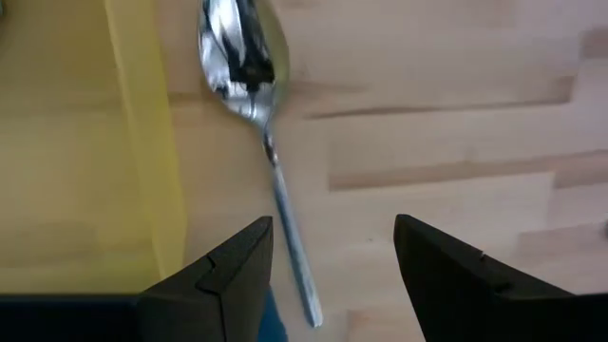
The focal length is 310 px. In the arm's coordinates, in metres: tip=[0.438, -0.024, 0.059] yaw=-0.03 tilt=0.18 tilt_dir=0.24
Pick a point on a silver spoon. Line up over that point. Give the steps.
Silver spoon: at (249, 109)
Where the gripper would land: (303, 172)
Error right in the picture ≈ -0.028 m
Error up in the picture ≈ 0.036 m
Picture right, in the arm's axes = (cos(yaw), sin(yaw)) = (cos(-0.03), sin(-0.03)) = (1.000, -0.030)
Picture up, in the arm's axes = (-sin(yaw), cos(yaw)) = (0.030, 1.000)
Move = error right * picture right + error up * picture up = -0.028 * (1.000, -0.030) + 0.036 * (0.030, 1.000) = (-0.027, 0.037) m
Target = tip + move = (0.438, -0.024) + (-0.027, 0.037) = (0.411, 0.013) m
Length of the move = sqrt((-0.027)^2 + 0.037^2) = 0.046 m
Lined up before moving (within 0.02 m)? 0.046 >= 0.02, so no
